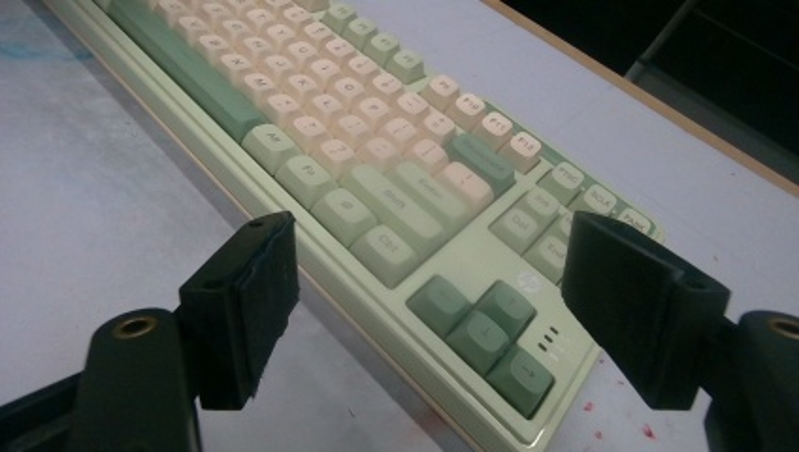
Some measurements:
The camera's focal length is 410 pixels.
the Ctrl key near (381, 249) width, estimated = 1 in.
